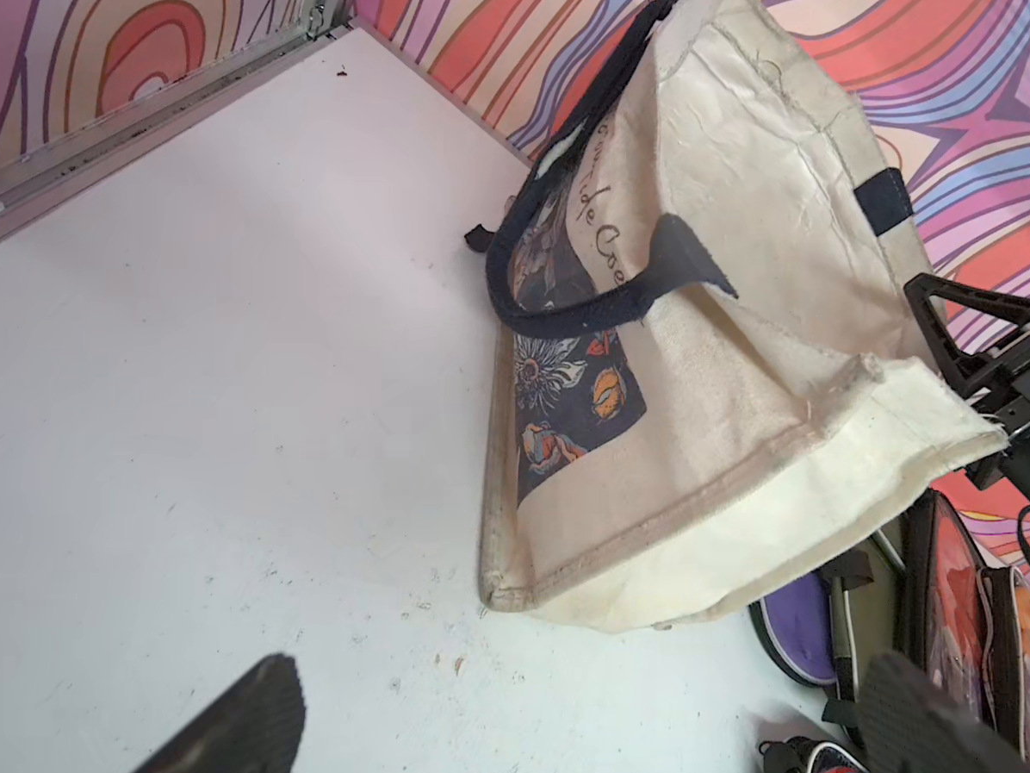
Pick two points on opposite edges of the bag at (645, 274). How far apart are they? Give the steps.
Physical size ≈ 28.2 cm
Endpoints: (577, 103), (772, 590)
Size in the image = √((772 - 577)² + (590 - 103)²) = 525 px
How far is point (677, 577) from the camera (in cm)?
29.7
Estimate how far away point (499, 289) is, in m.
0.36
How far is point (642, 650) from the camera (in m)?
0.39
